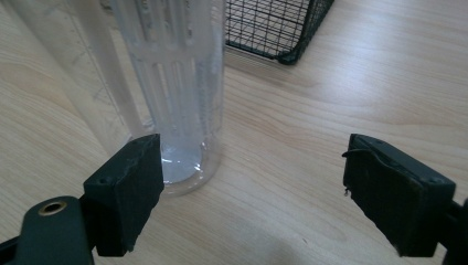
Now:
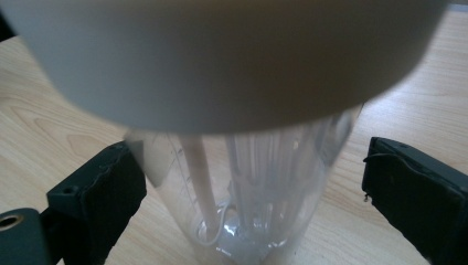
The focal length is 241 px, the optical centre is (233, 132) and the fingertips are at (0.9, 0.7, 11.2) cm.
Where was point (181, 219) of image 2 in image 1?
[108, 138]
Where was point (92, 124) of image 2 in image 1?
[26, 54]
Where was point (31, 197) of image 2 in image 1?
out of view
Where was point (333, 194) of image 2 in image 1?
[263, 124]
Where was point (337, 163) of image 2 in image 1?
[266, 96]
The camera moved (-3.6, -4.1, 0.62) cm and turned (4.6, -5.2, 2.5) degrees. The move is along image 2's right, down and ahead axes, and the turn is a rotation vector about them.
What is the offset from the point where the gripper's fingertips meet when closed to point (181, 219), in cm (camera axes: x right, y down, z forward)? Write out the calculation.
Match in image 1: (108, 138)
Lens distortion: small
Corrected for the turn = (108, 138) rotated by (-4.6, 5.2, -2.5) degrees = (135, 162)
Parallax in y = 162 − 219 = -57 px
Pixels from centre = 162 − 132 = 30 px
Depth = (focal length × move down − pixels from centre × move ahead) ÷ parallax = (241 × (-4.1) − 30 × 0.62) ÷ (-57) = (-988.1 − 18.6) ÷ (-57) = -1006.7 ÷ (-57) = 17.7 cm
Right of the camera = (x − centre x) × depth ÷ focal length = (181 − 233) × 17.7 ÷ 241 = -3.8 cm
Down from the camera = (y − centre y) × depth ÷ focal length = (219 − 132) × 17.7 ÷ 241 = 6.4 cm
Offset = (right, down, depth) − fingertips = (-3.8, 6.4, 17.7) − (0.9, 0.7, 11.2) = (-4.7, 5.7, 6.5) cm
Between the fingers? no
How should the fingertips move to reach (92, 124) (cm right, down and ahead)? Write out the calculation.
Match in image 1: (26, 54)
Lens distortion: small
Corrected for the turn = (26, 54) rotated by (-4.6, 5.2, -2.5) degrees = (62, 87)
Parallax in y = 87 − 124 = -37 px
Pixels from centre = 87 − 132 = -45 px
Depth = (focal length × move down − pixels from centre × move ahead) ÷ parallax = (241 × (-4.1) − (-45) × 0.62) ÷ (-37) = (-988.1 − (-27.9)) ÷ (-37) = -960.2 ÷ (-37) = 26.0 cm
Right of the camera ≈ -15.4 cm
Down from the camera ≈ -0.9 cm
Offset = (right, down, depth) − fingertips = (-15.4, -0.9, 26.0) − (0.9, 0.7, 11.2) = (-16.3, -1.6, 14.8) cm
Between the fingers? no
